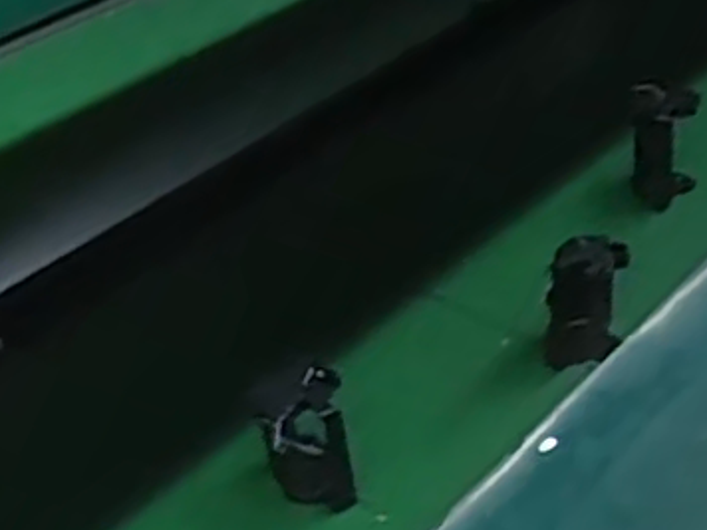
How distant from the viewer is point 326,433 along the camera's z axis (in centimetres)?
55.1

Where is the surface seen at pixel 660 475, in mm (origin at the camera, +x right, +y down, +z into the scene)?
(154, 106, 577)

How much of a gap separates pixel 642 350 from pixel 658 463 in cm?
7.1

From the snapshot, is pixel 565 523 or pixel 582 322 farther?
pixel 582 322

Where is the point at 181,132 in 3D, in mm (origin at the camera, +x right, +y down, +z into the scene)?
(-146, -113, 995)

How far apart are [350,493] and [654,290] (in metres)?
0.245

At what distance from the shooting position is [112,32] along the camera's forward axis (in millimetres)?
1184

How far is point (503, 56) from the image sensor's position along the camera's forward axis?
0.983 m

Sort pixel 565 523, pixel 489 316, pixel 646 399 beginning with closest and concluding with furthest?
pixel 565 523, pixel 646 399, pixel 489 316

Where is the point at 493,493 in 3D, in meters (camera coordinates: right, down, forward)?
(0.067, 0.110, 0.551)

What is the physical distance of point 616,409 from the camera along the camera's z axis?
59.8cm

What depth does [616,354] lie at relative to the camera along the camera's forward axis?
24.54 inches

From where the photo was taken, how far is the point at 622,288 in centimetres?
69.4

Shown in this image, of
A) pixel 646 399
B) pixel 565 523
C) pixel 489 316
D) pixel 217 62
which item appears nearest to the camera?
pixel 565 523

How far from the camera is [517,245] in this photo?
2.416 feet

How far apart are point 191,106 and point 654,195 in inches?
15.49

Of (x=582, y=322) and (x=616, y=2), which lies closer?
(x=582, y=322)

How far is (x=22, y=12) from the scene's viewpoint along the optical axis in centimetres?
137.8

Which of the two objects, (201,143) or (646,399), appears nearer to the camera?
(646,399)

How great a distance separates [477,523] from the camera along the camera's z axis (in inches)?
21.30

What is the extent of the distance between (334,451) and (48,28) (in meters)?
0.701

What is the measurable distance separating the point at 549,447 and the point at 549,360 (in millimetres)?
72

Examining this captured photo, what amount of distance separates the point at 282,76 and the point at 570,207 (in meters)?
0.306
